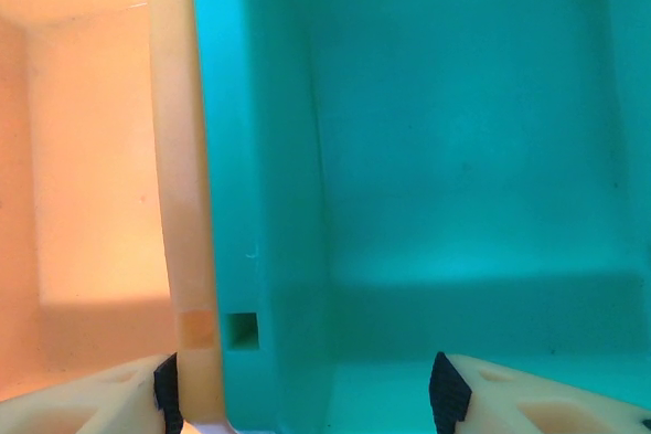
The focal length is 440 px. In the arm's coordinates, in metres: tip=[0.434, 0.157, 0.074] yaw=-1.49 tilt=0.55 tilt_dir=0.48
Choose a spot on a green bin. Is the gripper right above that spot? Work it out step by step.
Green bin: pixel (471, 163)
Going straight down, the gripper lands at: (307, 376)
Gap right in the image ~ 0.042 m
Gap up in the image ~ 0.054 m
Image right, in the arm's axes = (cos(yaw), sin(yaw)) = (cos(-1.49), sin(-1.49)) = (0.081, -0.997)
Image up, in the arm's axes = (-sin(yaw), cos(yaw)) = (0.997, 0.081)
Move = gap right * image right + gap up * image up = 0.042 * (0.081, -0.997) + 0.054 * (0.997, 0.081) = (0.057, -0.037) m
New position = tip + move = (0.434, 0.157) + (0.057, -0.037) = (0.491, 0.120) m
Distance to move = sqrt(0.057**2 + (-0.037)**2) = 0.068 m
Lined up (within 0.02 m)? 0.068 >= 0.02, so no
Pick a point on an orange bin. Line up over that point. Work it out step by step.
Orange bin: pixel (85, 163)
Going straight down, the gripper lands at: (307, 376)
Gap right in the image ~ -0.107 m
Gap up in the image ~ 0.060 m
Image right, in the arm's axes = (cos(yaw), sin(yaw)) = (cos(-1.49), sin(-1.49)) = (0.081, -0.997)
Image up, in the arm's axes = (-sin(yaw), cos(yaw)) = (0.997, 0.081)
Move = gap right * image right + gap up * image up = -0.107 * (0.081, -0.997) + 0.060 * (0.997, 0.081) = (0.051, 0.112) m
New position = tip + move = (0.434, 0.157) + (0.051, 0.112) = (0.485, 0.269) m
Distance to move = sqrt(0.051**2 + 0.112**2) = 0.123 m
Lined up already (within 0.02 m)? 0.123 >= 0.02, so no
